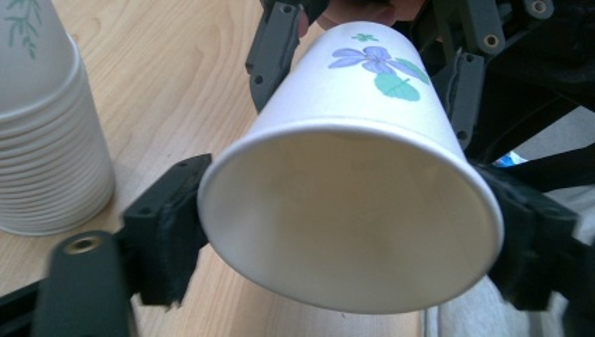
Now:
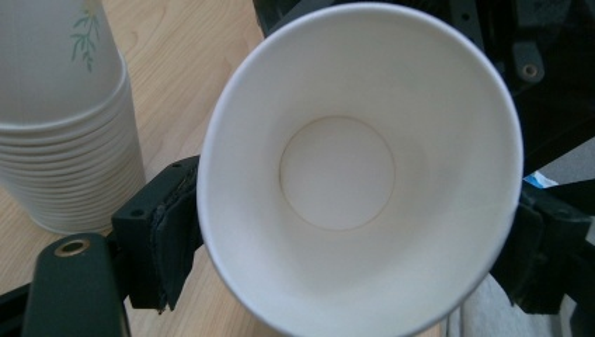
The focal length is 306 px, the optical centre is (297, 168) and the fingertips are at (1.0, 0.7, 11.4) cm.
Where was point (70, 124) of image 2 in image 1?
[16, 117]
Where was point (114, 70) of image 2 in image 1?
[64, 56]
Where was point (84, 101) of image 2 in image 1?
[31, 92]
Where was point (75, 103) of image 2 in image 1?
[19, 93]
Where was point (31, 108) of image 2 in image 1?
out of view
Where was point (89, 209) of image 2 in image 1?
[51, 208]
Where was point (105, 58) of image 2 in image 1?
[51, 43]
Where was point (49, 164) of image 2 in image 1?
[2, 162]
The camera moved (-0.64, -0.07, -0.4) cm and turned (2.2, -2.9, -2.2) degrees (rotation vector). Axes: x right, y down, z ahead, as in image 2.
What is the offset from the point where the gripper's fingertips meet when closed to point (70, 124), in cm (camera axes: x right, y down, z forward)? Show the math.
In image 1: (16, 117)
Lens distortion: small
Without the rotation = (16, 117) rotated by (-2.2, 2.9, 2.2) degrees = (47, 121)
Shift in x = 47 - 70 = -23 px
Pixels from centre = 47 - 297 = -250 px
Depth = (focal length × move right - pixels from centre × move ahead) / shift = (306 × (-0.64) - (-250) × (-0.4)) / (-23) = (-195.84 - 100) / (-23) = -295.84 / (-23) = 12.9 cm
Right of the camera = (x - centre x) × depth / focal length = (70 - 297) × 12.9 / 306 = -9.6 cm
Down from the camera = (y - centre y) × depth / focal length = (124 - 168) × 12.9 / 306 = -1.9 cm
Offset = (right, down, depth) - fingertips = (-9.6, -1.9, 12.9) - (1.0, 0.7, 11.4) = (-10.6, -2.6, 1.5) cm
Would closing now pinch that exact spot? no
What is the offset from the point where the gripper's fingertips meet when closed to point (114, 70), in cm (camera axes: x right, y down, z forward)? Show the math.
In image 1: (64, 56)
Lens distortion: small
Without the rotation = (64, 56) rotated by (-2.2, 2.9, 2.2) degrees = (94, 65)
Shift in x = 94 - 114 = -20 px
Pixels from centre = 94 - 297 = -203 px
Depth = (focal length × move right - pixels from centre × move ahead) / shift = (306 × (-0.64) - (-203) × (-0.4)) / (-20) = (-195.84 - 81.2) / (-20) = -277.04 / (-20) = 13.9 cm
Right of the camera ≈ -8.5 cm
Down from the camera ≈ -4.5 cm
Offset = (right, down, depth) - fingertips = (-8.5, -4.5, 13.9) - (1.0, 0.7, 11.4) = (-9.5, -5.2, 2.5) cm
Would closing now pinch that exact spot? no
